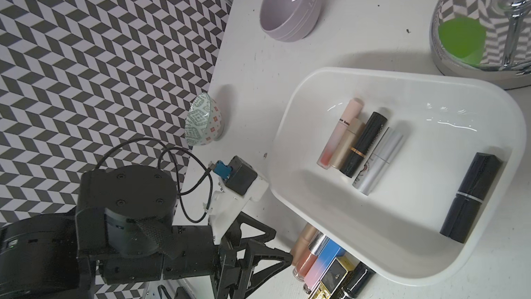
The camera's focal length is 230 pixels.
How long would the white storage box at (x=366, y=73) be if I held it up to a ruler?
approx. 0.241 meters
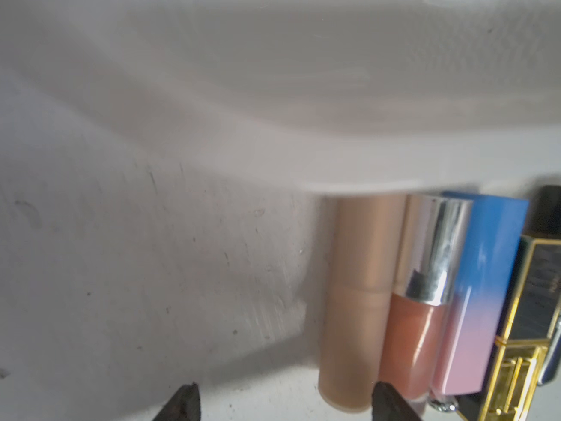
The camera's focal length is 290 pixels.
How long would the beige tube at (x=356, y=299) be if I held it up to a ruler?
approx. 0.072 meters
